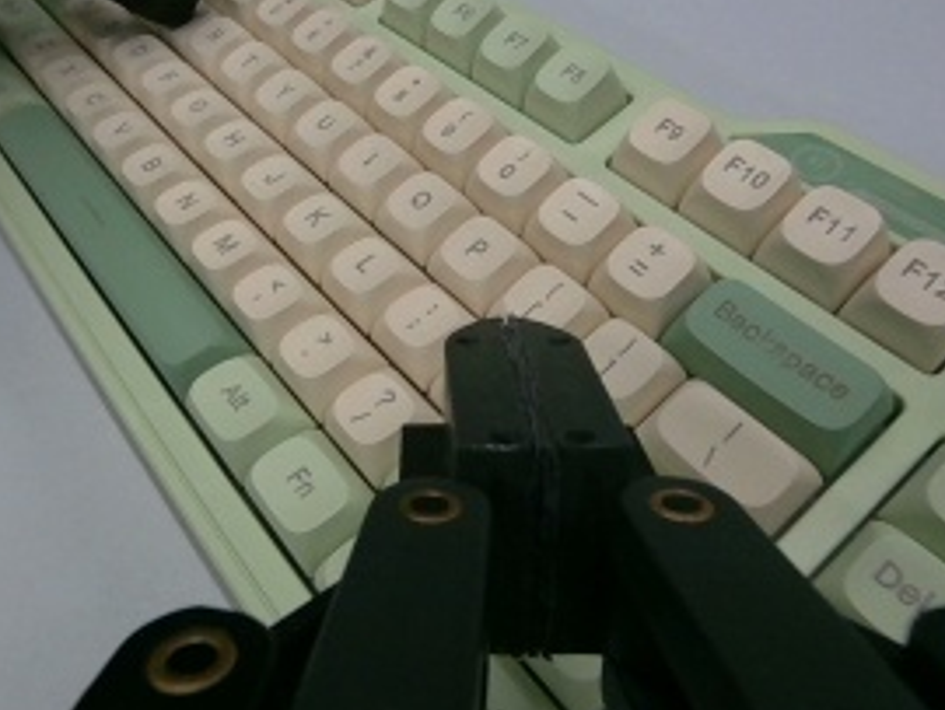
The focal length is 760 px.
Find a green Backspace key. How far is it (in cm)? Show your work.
Pixel: (782, 372)
Endpoints: (694, 301), (870, 440)
Size in the image = √((870 − 694)² + (440 − 301)²) = 224 px
True size ≈ 3.6 cm
Depth = focal length × true size / size in the image = 760 × 3.6 / 224 = 12.2 cm
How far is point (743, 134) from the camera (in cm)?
16.3
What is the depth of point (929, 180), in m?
0.150
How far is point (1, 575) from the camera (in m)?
0.162
